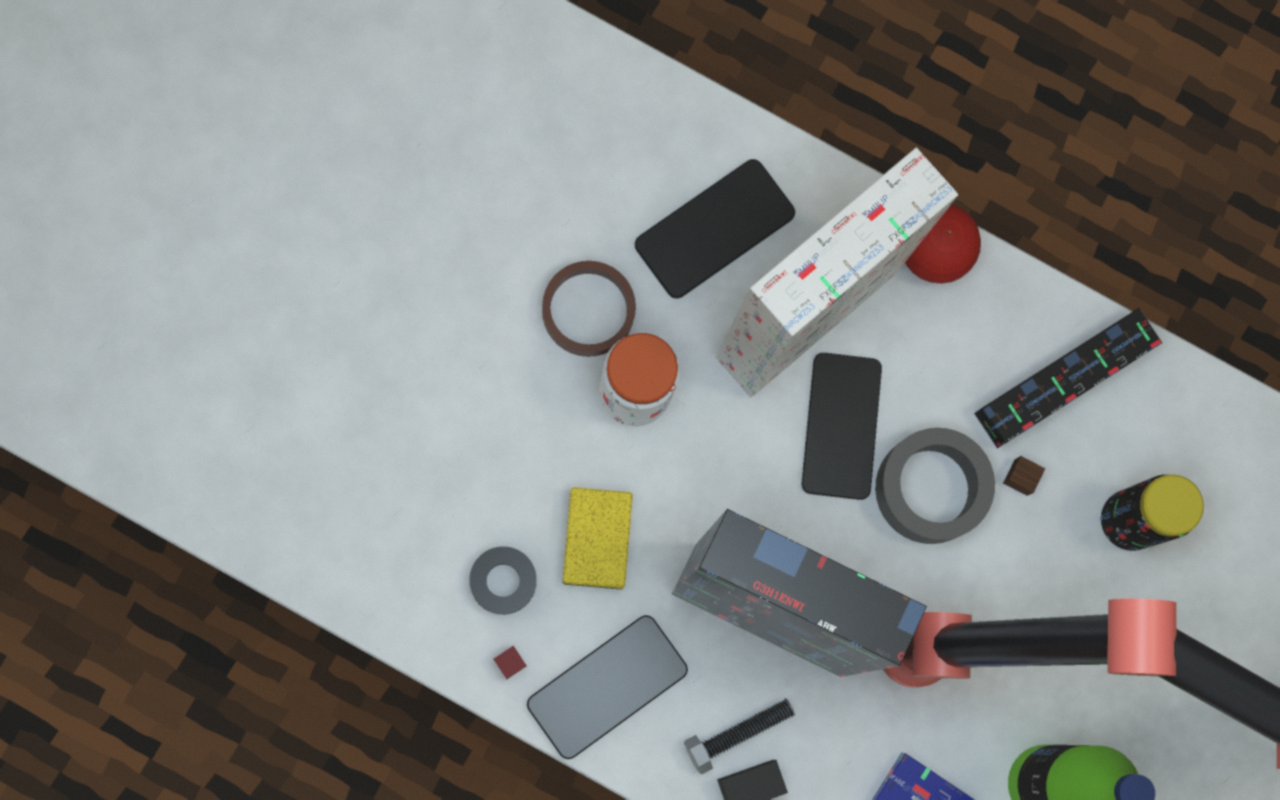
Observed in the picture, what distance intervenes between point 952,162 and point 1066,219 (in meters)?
0.170

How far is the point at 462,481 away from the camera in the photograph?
200.4 cm

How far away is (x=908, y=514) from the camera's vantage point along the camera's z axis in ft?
6.477

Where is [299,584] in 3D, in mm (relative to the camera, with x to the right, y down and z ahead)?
(-329, 178, 1979)

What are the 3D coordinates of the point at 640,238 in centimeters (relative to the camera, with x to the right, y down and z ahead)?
(0.1, -16.1, 204.5)

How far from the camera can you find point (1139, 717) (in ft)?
6.572

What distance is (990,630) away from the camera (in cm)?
175.9

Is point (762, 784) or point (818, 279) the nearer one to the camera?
point (818, 279)

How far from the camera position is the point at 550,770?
258.2cm

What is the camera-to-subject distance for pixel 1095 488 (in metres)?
2.037

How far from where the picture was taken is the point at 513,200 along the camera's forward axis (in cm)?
205.2

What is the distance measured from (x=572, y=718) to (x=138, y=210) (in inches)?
25.91

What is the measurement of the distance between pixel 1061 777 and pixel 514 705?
0.521 metres

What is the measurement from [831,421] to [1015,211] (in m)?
0.820

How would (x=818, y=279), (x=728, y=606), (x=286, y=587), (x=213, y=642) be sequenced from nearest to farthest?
(x=818, y=279) < (x=728, y=606) < (x=286, y=587) < (x=213, y=642)

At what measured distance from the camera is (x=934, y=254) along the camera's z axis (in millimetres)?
1997

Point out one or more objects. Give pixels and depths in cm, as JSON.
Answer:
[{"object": "box", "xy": [833, 272], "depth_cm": 172.7}]

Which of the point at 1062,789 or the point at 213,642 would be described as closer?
the point at 1062,789
